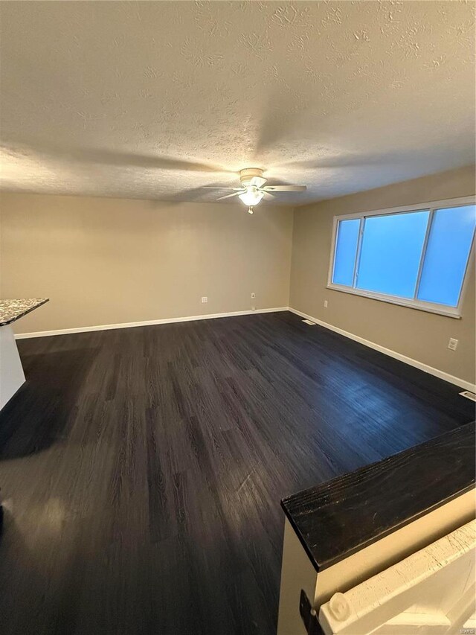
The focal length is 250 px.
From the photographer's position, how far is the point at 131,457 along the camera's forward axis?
1834 millimetres

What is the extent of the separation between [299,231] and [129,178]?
339cm

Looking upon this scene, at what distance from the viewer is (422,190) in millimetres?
2914

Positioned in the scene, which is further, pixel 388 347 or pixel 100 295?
pixel 100 295

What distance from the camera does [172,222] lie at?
4.39 m

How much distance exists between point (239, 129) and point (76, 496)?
2.59 meters

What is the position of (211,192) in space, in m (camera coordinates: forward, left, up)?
(3.56, 0.38, 1.80)

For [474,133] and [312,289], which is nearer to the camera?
[474,133]

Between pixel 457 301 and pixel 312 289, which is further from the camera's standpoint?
pixel 312 289

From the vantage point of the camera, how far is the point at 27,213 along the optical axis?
11.9 ft

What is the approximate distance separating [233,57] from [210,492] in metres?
2.29

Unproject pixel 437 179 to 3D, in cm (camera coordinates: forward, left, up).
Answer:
(275, -222, 153)

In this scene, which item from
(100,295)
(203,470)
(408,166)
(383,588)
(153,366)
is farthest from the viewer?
(100,295)

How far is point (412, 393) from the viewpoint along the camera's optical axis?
2.64 metres

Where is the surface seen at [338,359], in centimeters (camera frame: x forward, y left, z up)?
(340, -138, -57)

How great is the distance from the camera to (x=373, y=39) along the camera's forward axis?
0.96 meters

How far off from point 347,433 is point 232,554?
1.28m

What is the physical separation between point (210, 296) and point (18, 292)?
305 cm

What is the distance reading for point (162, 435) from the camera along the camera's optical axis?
2.04 m

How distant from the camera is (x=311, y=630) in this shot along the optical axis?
0.54m

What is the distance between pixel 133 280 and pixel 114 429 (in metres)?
2.92

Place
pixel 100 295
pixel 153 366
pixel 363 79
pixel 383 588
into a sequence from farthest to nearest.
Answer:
pixel 100 295
pixel 153 366
pixel 363 79
pixel 383 588

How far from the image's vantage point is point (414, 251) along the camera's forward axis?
10.2ft
